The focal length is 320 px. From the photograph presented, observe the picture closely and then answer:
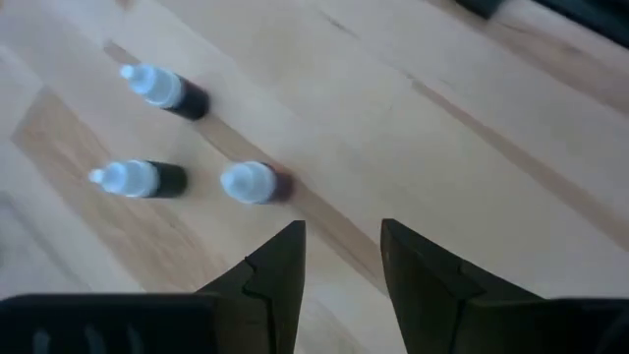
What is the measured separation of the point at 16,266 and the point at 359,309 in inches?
8.97

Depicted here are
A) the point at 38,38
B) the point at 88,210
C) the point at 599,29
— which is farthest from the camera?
the point at 38,38

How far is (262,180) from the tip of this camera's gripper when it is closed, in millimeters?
44

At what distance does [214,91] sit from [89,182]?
4.09 inches

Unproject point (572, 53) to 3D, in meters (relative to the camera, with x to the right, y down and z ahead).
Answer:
(0.109, -0.054, 0.135)

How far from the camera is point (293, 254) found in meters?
0.080

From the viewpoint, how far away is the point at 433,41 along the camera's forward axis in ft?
0.493

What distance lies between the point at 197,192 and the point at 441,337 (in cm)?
14.9

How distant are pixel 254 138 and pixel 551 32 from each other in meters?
0.147

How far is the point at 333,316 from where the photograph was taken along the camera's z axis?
15.3cm

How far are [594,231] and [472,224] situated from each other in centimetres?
4.6

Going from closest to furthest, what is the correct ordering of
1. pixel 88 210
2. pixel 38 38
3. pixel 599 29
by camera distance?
pixel 599 29 < pixel 88 210 < pixel 38 38

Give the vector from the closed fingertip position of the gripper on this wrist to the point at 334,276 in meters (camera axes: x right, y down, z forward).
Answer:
(-0.002, 0.028, 0.045)

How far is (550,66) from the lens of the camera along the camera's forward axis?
13.6cm

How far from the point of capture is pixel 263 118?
17.0 cm

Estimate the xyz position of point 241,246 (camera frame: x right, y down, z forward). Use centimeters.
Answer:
(-4.1, 3.5, 17.1)

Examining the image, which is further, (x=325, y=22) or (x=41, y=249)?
(x=41, y=249)

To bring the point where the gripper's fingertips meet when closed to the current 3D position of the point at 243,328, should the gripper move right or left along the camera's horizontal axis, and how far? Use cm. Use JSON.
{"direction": "left", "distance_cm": 2.0}

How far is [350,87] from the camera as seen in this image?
0.159 m

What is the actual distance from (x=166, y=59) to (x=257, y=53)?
0.205 feet

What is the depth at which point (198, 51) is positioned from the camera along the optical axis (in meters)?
0.189

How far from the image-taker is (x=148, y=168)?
153 mm

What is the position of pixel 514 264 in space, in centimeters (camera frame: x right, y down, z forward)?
(8.4, 3.6, 13.4)

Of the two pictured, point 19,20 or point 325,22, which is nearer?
point 325,22

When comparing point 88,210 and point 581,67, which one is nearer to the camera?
point 581,67

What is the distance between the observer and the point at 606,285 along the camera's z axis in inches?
4.95

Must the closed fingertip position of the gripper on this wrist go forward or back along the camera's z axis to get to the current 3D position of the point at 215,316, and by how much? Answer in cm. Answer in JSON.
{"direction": "back", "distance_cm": 7.4}
